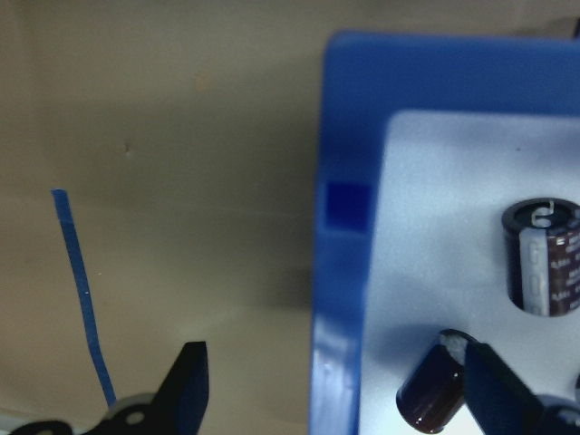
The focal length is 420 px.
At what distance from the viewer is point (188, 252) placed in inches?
10.09

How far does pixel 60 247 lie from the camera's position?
271mm

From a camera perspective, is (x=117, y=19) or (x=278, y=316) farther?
(x=278, y=316)

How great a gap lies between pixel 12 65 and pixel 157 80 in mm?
80

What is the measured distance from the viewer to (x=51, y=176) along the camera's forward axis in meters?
0.246

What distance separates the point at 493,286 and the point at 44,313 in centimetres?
29.5

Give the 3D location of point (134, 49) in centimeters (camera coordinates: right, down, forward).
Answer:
(-7.8, -8.2, 20.4)

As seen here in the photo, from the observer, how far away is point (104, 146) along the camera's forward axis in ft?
0.758

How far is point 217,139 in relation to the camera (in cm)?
21.9

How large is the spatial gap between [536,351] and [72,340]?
30.5cm

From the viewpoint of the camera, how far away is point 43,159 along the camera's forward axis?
24.1 cm

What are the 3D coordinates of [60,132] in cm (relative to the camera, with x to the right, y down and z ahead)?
(-12.9, -4.7, 23.1)

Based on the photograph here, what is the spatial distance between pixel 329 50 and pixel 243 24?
0.136ft

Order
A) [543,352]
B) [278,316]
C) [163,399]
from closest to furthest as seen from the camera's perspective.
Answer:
[163,399] < [543,352] < [278,316]

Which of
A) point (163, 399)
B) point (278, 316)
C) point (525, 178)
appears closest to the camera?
point (163, 399)

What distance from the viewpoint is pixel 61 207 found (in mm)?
255

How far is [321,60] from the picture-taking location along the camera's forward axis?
194 millimetres

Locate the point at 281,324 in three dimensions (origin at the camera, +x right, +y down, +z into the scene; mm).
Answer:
(-8, 69, 272)

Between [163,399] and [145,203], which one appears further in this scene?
[145,203]

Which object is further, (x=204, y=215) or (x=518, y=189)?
(x=204, y=215)

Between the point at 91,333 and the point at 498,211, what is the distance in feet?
0.917

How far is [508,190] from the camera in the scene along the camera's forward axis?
0.587 feet

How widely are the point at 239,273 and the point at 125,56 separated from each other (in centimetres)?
13.4
